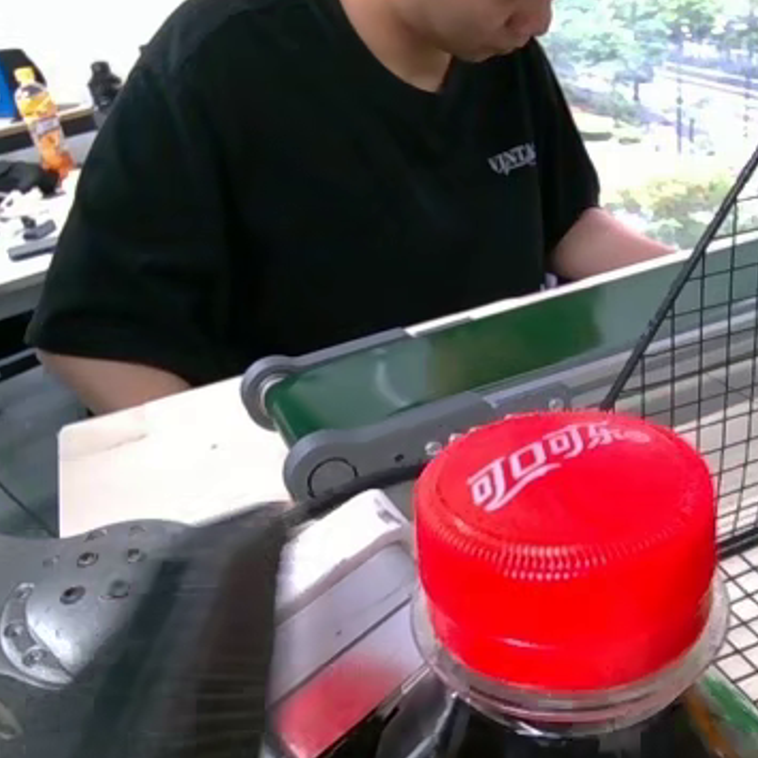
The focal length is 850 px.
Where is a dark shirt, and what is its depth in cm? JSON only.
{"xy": [282, 199], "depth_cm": 72.1}
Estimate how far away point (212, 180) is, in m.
0.693
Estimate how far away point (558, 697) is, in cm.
7.6
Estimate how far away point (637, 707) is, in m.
0.079
